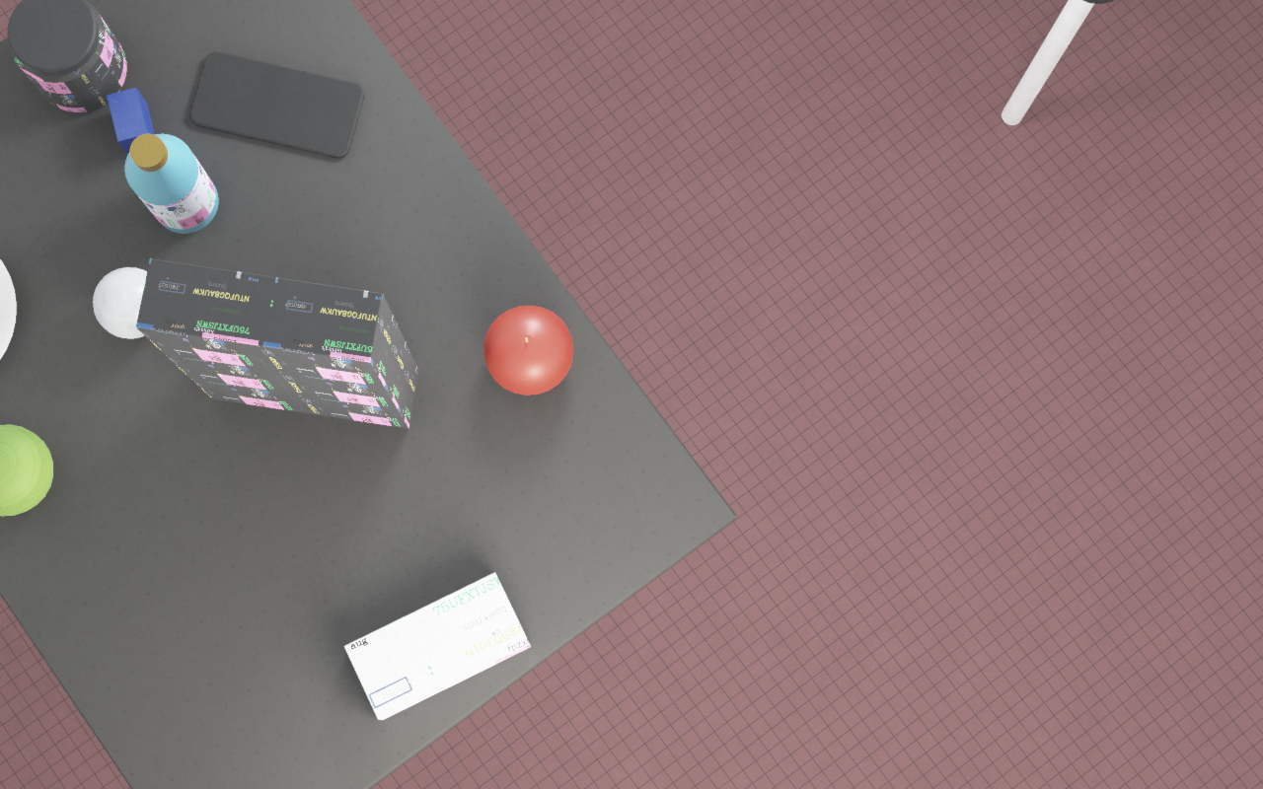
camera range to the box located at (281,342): 1.49 metres
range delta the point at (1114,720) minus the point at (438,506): 0.73 metres
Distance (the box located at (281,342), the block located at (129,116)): 0.41 metres
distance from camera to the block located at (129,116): 1.78 metres
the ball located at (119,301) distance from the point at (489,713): 0.94 metres
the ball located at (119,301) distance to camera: 1.73 metres
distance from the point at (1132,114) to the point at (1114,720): 0.82 metres
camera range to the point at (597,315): 2.59 metres
